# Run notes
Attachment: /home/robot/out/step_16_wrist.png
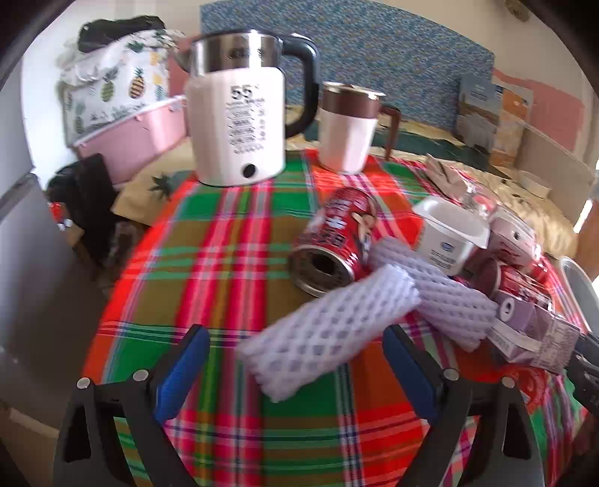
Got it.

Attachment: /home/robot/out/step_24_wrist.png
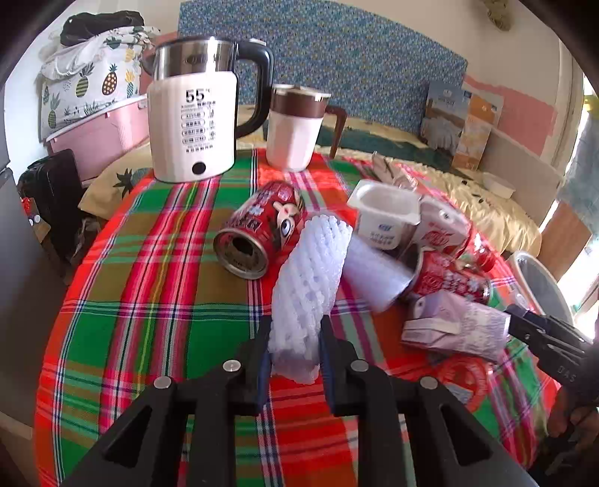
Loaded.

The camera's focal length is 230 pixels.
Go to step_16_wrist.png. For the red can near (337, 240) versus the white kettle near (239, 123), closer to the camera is the red can.
